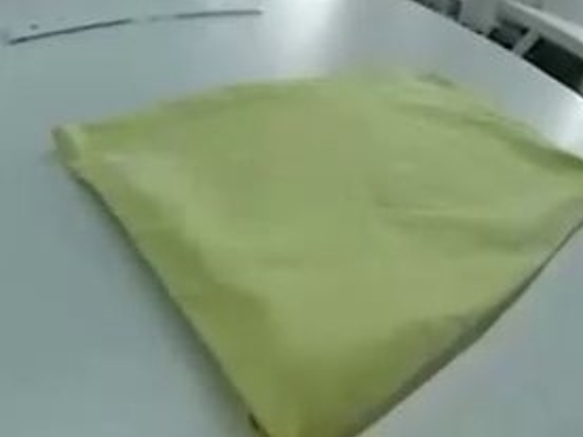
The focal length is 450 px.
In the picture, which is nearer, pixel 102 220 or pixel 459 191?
pixel 102 220

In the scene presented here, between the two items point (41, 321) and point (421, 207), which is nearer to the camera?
point (41, 321)

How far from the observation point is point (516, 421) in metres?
0.15

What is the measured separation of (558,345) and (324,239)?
0.418ft

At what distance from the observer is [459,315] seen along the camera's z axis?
18.2 centimetres

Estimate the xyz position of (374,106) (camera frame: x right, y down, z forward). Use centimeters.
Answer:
(6.2, -8.4, 32.3)

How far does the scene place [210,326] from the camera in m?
0.15

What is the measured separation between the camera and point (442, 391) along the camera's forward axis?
0.15m

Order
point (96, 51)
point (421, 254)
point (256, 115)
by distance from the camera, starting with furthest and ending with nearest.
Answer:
point (96, 51)
point (256, 115)
point (421, 254)

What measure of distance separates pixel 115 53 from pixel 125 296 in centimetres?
25.7

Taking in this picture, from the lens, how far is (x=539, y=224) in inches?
10.06

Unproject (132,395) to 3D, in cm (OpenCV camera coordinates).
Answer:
(-5.2, 5.7, 13.1)

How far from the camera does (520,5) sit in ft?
6.53

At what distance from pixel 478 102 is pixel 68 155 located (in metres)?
0.35

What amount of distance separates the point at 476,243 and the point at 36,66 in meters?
0.34

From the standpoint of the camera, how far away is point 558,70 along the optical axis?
2204 millimetres

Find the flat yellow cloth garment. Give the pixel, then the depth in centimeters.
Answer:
[334, 237], 20.3 centimeters

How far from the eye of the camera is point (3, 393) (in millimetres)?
118
